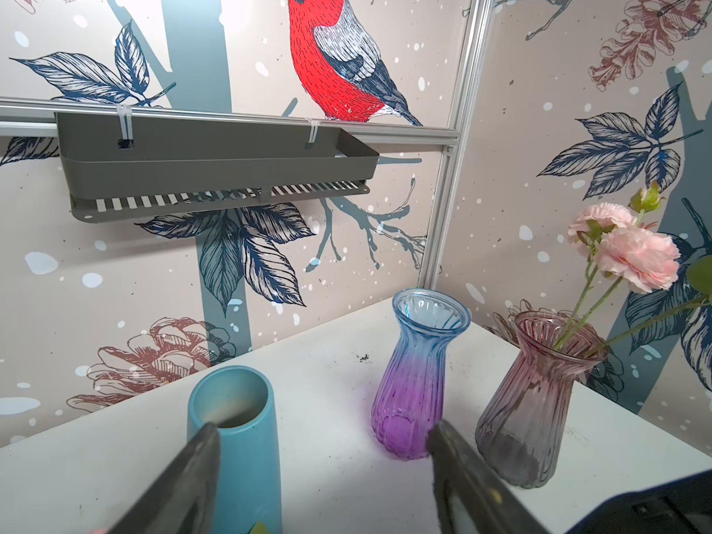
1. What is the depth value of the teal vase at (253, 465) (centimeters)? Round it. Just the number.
26
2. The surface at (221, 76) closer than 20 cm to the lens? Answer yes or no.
no
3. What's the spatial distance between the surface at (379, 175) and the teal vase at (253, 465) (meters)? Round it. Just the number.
0.61
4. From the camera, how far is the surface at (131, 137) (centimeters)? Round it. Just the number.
35
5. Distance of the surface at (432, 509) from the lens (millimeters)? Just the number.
425
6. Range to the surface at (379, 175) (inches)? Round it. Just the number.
29
